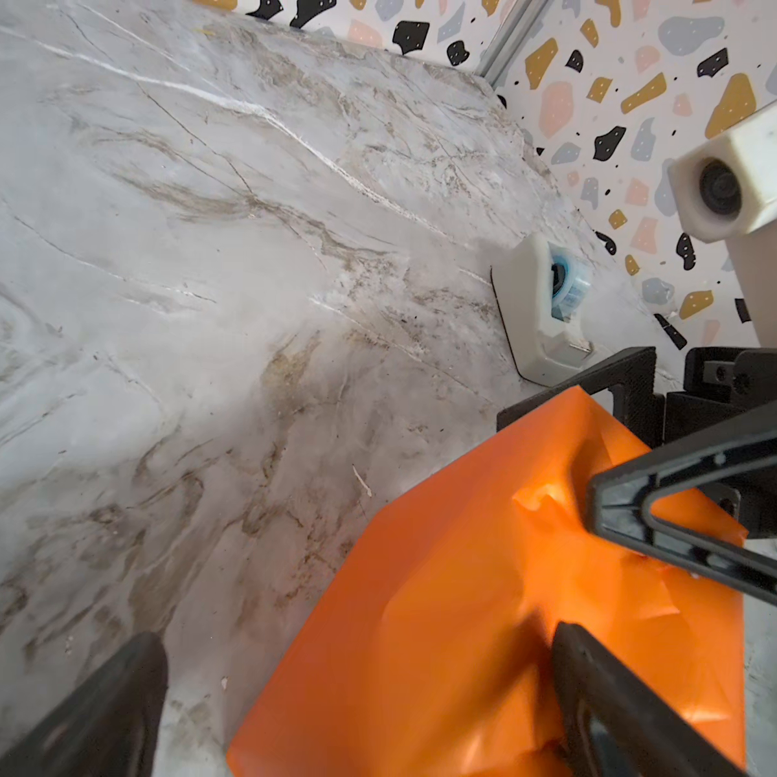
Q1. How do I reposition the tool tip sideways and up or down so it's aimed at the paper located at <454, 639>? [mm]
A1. right: 20 millimetres, up: 2 millimetres

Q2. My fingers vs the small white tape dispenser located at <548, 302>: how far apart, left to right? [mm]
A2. right: 151 millimetres

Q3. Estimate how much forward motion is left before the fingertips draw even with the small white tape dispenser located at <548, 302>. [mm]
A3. 284 millimetres

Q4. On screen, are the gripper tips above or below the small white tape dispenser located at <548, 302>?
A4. below

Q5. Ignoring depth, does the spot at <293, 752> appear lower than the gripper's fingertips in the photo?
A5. yes

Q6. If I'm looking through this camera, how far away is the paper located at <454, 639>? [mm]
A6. 95 millimetres

